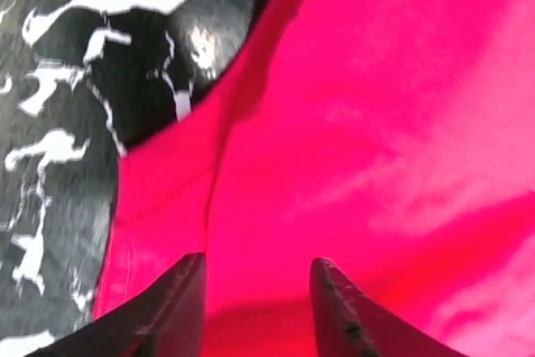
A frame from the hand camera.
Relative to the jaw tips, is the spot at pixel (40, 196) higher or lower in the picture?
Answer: higher
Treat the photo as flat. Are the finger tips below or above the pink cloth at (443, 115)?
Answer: below
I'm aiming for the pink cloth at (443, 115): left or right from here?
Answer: right
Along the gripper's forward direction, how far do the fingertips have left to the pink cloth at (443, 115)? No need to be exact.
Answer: 6cm
